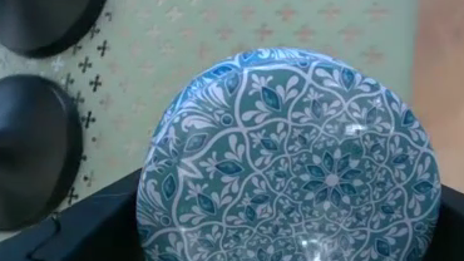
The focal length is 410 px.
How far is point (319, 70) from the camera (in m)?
0.078
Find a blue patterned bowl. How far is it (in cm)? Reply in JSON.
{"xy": [289, 191], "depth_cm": 7.9}
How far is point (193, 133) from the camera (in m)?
0.078
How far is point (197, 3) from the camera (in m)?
0.165
